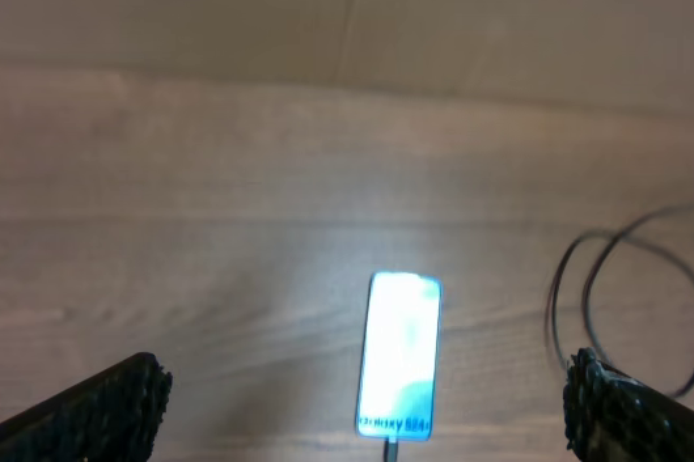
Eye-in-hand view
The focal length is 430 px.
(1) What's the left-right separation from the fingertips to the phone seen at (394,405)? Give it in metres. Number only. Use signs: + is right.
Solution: 0.02
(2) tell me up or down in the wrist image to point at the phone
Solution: down
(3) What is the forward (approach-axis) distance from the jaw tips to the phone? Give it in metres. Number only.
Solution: 0.23
